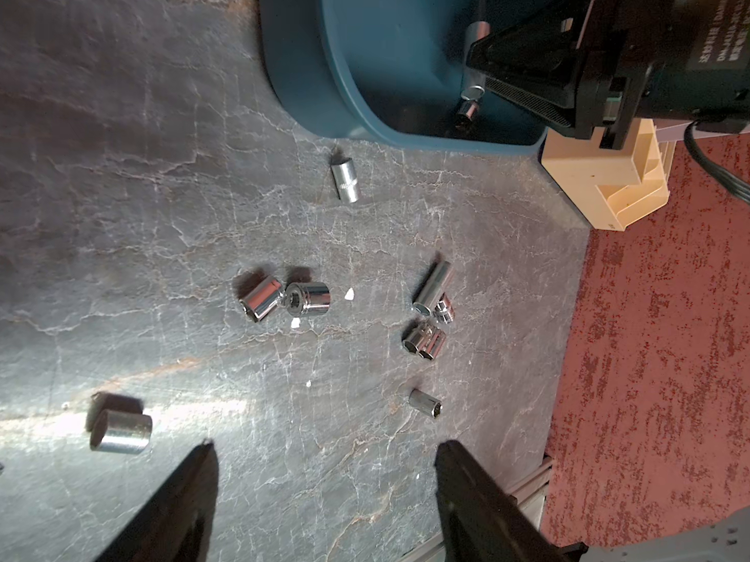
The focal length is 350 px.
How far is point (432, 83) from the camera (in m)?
0.271
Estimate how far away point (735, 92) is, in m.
0.166
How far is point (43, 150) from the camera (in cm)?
12.9
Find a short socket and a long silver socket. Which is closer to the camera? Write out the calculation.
Short socket: at (264, 298), depth: about 18.3 cm
Long silver socket: at (120, 431), depth: about 14.6 cm
Depths: 14.6 < 18.3
Closer: long silver socket
